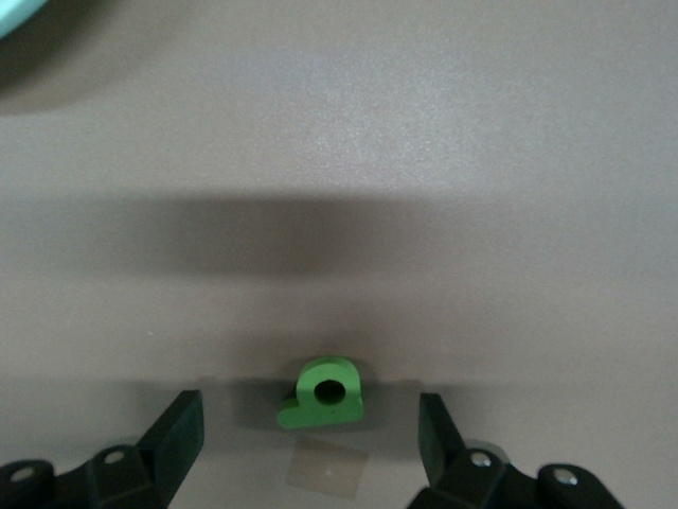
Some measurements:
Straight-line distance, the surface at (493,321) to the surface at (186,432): 4.6 inches.
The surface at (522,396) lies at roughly 6.3 inches from the camera.
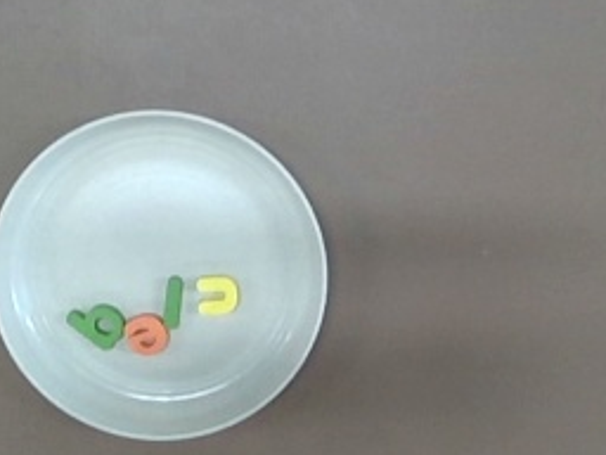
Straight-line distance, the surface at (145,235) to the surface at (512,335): 9.2 inches.
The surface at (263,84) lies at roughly 21.5 inches from the camera.
